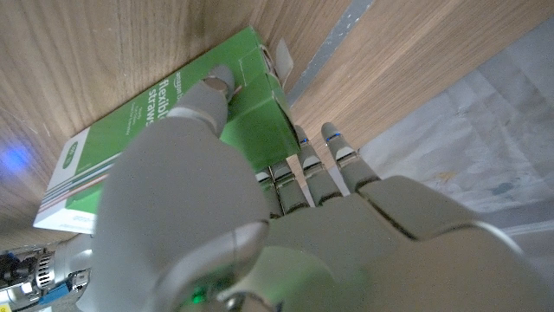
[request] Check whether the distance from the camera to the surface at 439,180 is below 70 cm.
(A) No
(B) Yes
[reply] B
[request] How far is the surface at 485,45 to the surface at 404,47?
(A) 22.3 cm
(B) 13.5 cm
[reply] B
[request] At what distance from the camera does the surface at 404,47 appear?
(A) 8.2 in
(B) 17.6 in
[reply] A
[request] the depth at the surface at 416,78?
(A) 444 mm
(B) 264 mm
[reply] B
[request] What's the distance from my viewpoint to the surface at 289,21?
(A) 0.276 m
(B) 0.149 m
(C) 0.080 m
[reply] B
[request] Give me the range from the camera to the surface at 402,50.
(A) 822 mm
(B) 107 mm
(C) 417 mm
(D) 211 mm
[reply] D
